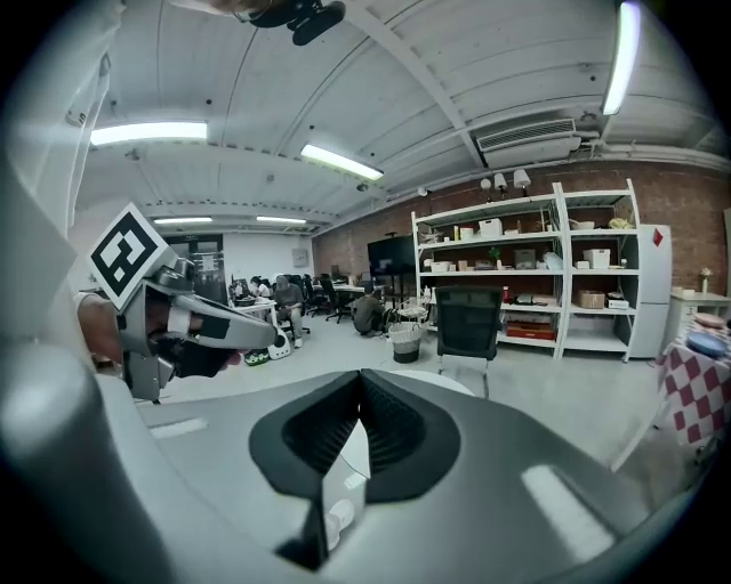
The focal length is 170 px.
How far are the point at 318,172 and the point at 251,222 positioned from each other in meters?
2.712

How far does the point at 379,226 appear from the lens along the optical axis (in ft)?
11.796

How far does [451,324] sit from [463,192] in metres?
2.292

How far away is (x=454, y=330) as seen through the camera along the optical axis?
3.991ft

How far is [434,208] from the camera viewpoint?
2.689m

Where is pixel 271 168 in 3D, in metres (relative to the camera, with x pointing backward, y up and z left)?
(-1.828, 1.563, 1.198)

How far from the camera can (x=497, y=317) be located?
1027mm

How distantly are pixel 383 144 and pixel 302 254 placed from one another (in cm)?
456.8

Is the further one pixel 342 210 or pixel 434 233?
pixel 342 210

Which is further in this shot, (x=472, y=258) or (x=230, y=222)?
(x=230, y=222)

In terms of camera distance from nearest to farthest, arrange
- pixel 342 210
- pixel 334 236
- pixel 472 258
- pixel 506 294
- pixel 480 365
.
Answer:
pixel 480 365
pixel 506 294
pixel 472 258
pixel 342 210
pixel 334 236

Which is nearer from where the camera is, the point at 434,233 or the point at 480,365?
the point at 480,365

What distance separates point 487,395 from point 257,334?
167.6 centimetres

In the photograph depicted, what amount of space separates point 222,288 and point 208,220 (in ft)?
8.359

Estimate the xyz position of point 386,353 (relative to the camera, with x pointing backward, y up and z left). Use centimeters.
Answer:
(-211.8, -83.8, -30.0)

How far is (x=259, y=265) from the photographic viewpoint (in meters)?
4.952

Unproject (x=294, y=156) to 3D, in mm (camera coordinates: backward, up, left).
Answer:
(-1933, 1796, 943)

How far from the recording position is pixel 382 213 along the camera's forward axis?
3.515 metres

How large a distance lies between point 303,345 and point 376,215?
3004mm

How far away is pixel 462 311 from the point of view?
114.6 centimetres

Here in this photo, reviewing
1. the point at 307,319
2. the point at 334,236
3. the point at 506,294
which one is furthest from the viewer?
the point at 334,236

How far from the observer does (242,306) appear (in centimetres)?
201.4

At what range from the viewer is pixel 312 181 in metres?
2.760
